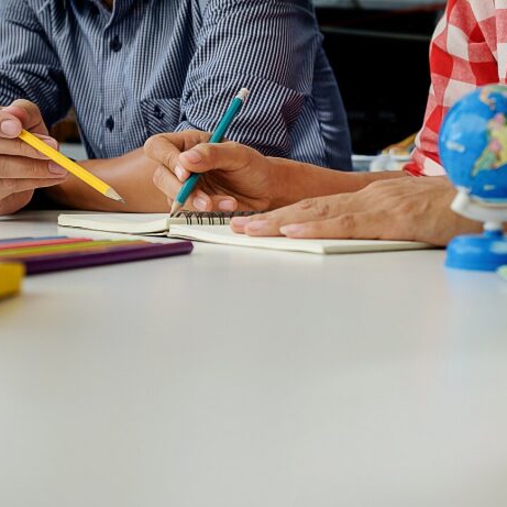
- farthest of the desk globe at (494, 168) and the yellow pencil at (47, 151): The yellow pencil.
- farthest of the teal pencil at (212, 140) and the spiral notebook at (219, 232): The teal pencil.
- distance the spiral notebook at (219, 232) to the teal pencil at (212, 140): 0.230 meters.
